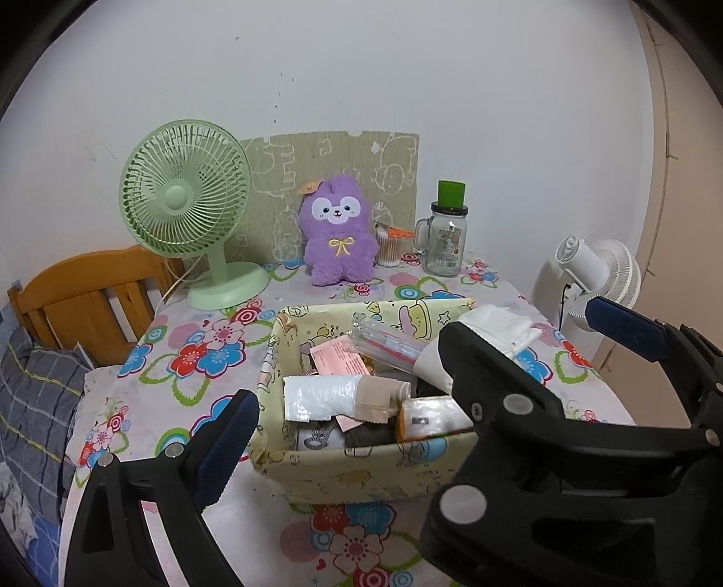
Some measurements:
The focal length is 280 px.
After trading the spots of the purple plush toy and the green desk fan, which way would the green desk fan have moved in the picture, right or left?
right
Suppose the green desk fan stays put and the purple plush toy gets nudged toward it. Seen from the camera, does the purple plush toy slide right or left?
left
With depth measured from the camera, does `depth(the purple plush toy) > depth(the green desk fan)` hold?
yes
